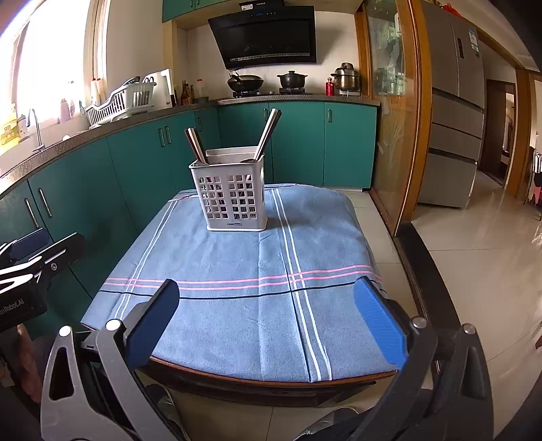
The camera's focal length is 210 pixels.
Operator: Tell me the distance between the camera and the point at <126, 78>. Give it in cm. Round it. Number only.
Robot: 100
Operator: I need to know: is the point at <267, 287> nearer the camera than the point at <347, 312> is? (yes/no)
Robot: no
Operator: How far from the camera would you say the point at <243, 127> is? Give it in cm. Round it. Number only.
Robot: 154
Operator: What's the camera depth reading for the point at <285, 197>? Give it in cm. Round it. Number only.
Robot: 56
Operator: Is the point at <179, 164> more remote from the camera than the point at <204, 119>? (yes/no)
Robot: no
